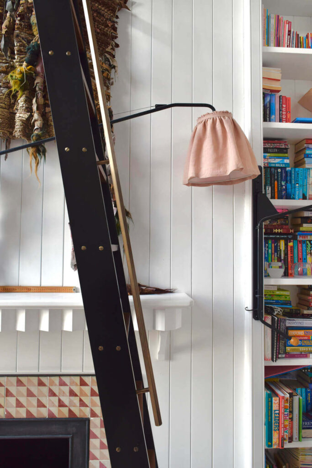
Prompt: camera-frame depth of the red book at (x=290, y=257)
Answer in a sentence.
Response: The distance from the camera to the red book at (x=290, y=257) comes out to 7.4 ft.

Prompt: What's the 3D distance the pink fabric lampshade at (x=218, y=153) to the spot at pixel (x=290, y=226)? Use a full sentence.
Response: The spot at pixel (x=290, y=226) lies at a distance from the pink fabric lampshade at (x=218, y=153) of about 2.4 ft.

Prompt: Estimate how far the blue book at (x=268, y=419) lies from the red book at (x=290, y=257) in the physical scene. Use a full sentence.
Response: Between the red book at (x=290, y=257) and the blue book at (x=268, y=419), the distance is 2.7 ft.

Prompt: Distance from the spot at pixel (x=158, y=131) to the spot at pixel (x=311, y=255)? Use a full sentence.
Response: The direct distance between the spot at pixel (x=311, y=255) and the spot at pixel (x=158, y=131) works out to 3.5 ft.

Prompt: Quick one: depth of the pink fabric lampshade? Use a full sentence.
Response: The pink fabric lampshade is at a depth of 6.3 ft.

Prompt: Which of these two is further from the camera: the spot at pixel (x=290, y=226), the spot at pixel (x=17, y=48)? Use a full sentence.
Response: Checking the spot at pixel (x=290, y=226) against the spot at pixel (x=17, y=48), the farther from the camera turns out to be the spot at pixel (x=290, y=226).

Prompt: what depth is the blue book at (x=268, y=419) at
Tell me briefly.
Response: The blue book at (x=268, y=419) sits 6.8 ft from the camera.

